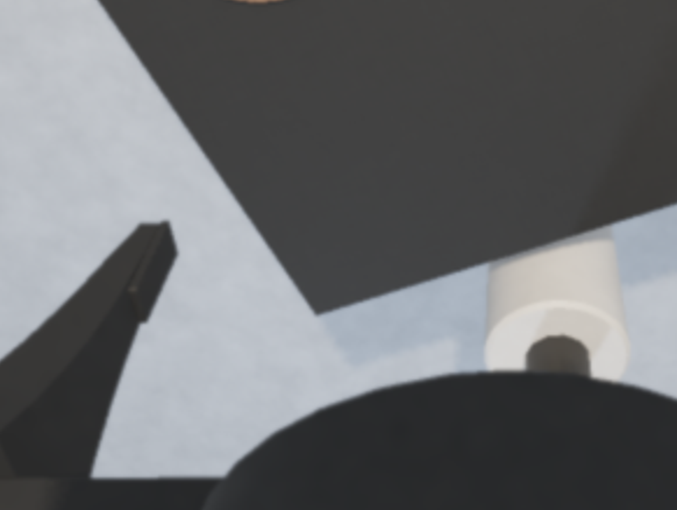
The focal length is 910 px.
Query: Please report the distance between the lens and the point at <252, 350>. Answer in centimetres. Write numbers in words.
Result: One hundred sixty-nine centimetres.
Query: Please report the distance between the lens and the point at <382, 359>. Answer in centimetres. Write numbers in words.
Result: One hundred sixty-six centimetres.
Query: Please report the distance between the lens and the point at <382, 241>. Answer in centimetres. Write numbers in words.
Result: Fifty-four centimetres.
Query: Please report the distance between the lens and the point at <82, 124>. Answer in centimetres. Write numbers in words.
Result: One hundred forty-four centimetres.
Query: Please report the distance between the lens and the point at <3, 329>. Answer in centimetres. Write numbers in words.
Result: One hundred seventy-four centimetres.
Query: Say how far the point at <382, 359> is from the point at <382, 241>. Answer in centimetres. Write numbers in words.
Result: One hundred fourteen centimetres.
